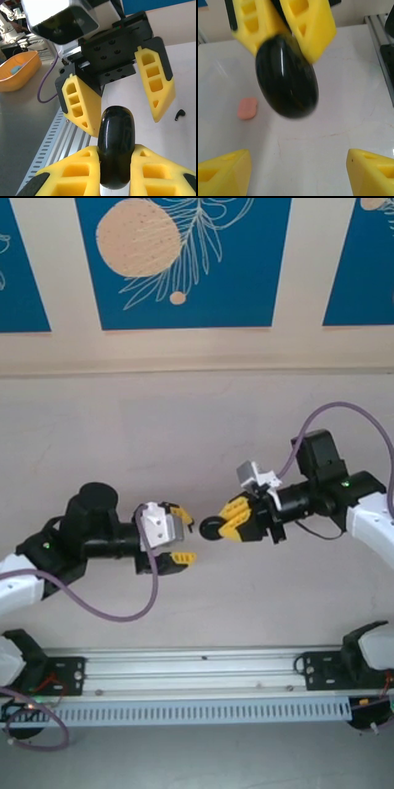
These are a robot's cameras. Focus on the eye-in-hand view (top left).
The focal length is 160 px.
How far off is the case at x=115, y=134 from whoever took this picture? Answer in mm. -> Roughly 81 mm.
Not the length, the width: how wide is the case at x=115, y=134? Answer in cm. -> Roughly 1.9 cm.
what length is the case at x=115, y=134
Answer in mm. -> Roughly 44 mm.
